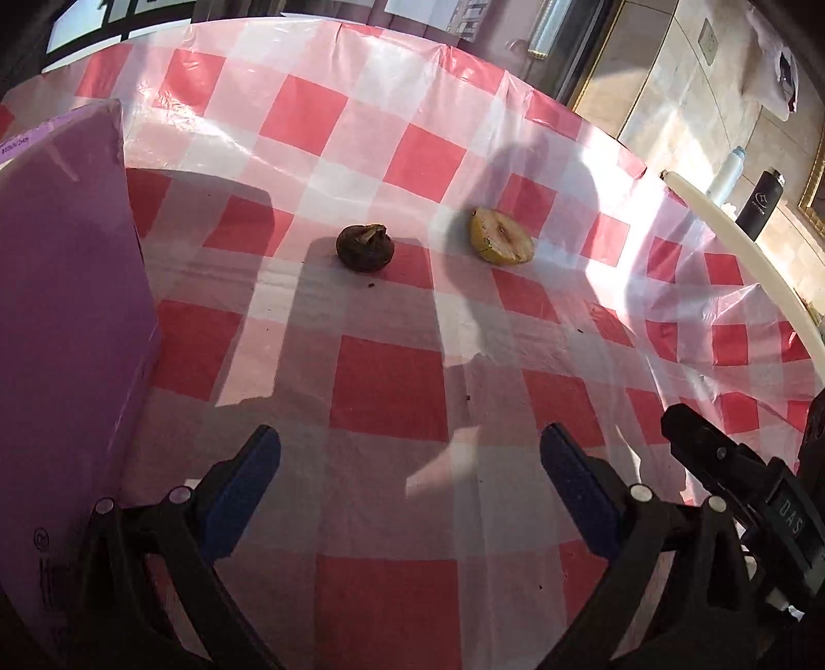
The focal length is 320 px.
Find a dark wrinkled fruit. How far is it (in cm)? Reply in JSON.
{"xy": [365, 248], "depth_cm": 19.8}
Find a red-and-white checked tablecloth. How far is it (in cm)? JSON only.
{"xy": [387, 387], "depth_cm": 15.7}
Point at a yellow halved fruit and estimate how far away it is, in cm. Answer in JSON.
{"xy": [501, 236], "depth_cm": 26.1}
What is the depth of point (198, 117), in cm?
16.6
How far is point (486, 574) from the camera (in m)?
0.105
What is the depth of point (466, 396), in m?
0.168
